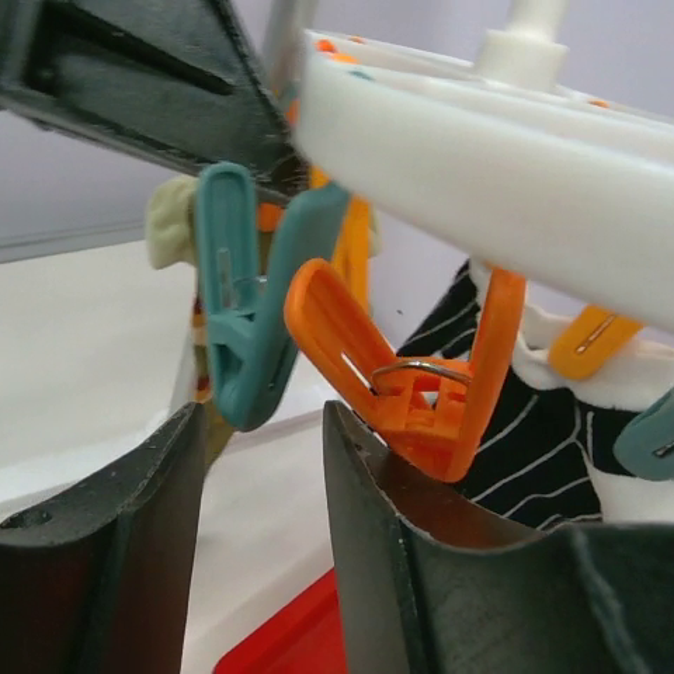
Robot, is the teal clip at 252,344 under 0.5 inches from your finger tips? Answer yes or no. Answer: no
